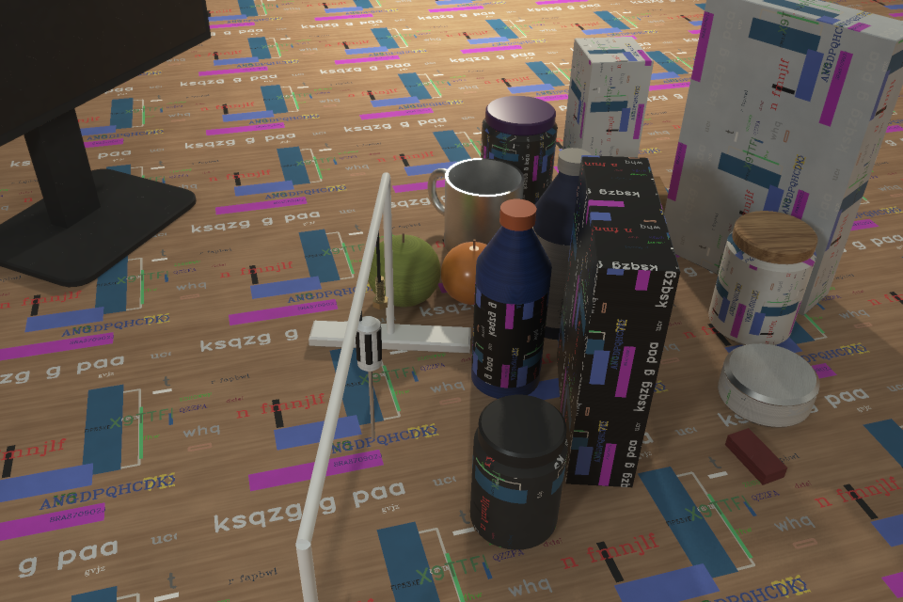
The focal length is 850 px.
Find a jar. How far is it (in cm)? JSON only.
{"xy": [763, 277], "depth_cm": 80.4}
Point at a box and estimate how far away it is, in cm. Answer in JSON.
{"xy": [613, 318], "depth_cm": 60.1}
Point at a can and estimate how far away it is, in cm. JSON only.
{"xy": [768, 385], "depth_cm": 76.0}
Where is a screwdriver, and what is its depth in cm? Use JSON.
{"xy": [370, 355], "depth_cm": 61.4}
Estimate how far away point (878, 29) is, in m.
0.745
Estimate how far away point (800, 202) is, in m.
0.848
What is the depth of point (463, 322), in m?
0.881
